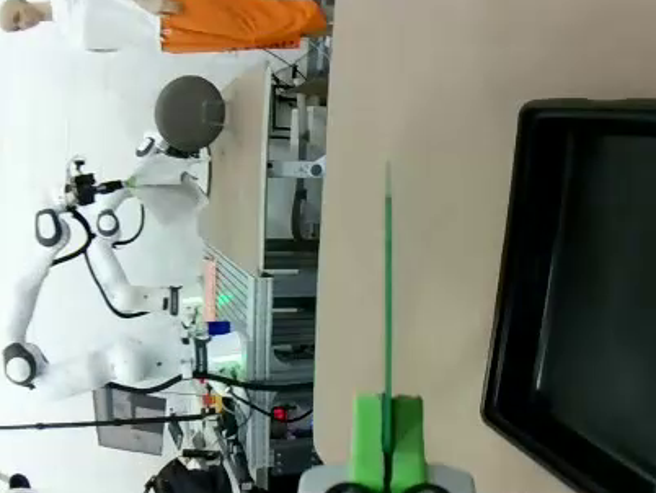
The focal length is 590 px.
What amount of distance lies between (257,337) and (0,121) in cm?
201.9

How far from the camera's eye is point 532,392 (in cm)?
32.8

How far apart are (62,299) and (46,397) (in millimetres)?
1387

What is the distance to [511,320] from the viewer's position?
1.039 ft

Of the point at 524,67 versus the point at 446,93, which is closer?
the point at 524,67

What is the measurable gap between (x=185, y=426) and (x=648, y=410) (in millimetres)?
2464

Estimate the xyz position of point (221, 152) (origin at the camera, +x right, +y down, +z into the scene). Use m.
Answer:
(-0.376, -0.328, 2.002)

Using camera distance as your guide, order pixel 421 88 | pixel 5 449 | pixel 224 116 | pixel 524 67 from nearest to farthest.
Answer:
pixel 524 67
pixel 421 88
pixel 224 116
pixel 5 449

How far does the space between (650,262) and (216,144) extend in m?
1.990

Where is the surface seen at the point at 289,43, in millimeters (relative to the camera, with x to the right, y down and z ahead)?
(-180, -901, 2484)

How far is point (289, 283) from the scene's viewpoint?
1663mm

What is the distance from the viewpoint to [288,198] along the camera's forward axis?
2226mm

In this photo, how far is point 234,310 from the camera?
1.856m

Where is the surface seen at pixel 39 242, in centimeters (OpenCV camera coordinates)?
(-84.4, -1.8, 156.6)

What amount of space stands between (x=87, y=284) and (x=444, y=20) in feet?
9.108

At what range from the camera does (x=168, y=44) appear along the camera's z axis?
228.3 centimetres

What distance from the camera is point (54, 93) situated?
274.2 centimetres

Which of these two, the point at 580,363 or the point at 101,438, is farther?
the point at 101,438

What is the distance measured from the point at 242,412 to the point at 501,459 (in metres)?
1.450

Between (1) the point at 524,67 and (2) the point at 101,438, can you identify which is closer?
(1) the point at 524,67

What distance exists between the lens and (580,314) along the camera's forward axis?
0.977ft

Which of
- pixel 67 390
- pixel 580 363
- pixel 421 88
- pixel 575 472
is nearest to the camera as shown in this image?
pixel 575 472

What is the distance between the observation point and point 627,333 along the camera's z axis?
264 mm
